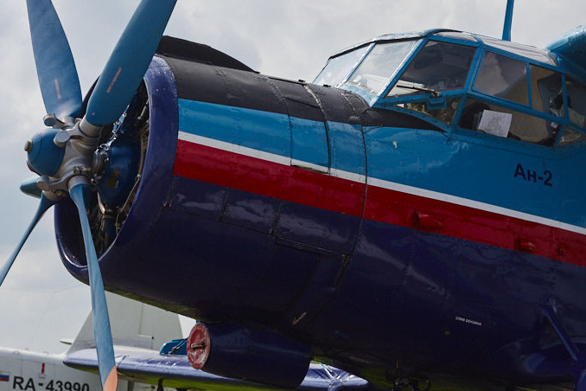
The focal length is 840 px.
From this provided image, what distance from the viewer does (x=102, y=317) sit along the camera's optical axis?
15.6 ft

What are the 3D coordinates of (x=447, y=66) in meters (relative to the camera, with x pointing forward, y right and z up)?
(5.46, 1.01, 0.85)

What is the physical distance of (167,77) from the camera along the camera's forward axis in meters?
4.62

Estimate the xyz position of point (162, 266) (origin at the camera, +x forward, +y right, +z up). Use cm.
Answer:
(459, -70, -38)

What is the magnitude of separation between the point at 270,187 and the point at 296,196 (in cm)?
16

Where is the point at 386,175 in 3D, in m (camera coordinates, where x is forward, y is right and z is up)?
(4.90, 0.55, 0.12)

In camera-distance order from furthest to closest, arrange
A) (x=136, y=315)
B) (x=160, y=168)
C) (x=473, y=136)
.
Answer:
(x=136, y=315)
(x=473, y=136)
(x=160, y=168)

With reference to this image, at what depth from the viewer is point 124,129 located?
504 centimetres

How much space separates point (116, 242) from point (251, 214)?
734 mm

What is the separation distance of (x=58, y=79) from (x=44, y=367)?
15777 millimetres

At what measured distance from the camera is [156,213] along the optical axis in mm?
4424

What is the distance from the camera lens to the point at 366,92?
17.6 ft

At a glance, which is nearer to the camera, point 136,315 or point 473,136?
point 473,136

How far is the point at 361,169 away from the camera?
15.9ft

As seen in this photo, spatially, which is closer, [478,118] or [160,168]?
[160,168]

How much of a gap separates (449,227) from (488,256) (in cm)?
35

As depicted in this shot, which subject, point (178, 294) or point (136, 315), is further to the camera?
point (136, 315)

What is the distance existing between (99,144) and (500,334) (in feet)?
9.01

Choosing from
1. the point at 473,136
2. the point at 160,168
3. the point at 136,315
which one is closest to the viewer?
the point at 160,168

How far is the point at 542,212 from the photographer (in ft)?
17.7

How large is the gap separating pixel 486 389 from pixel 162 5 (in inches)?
136

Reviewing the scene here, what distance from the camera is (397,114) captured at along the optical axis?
5208mm

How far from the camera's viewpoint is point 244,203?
4567mm
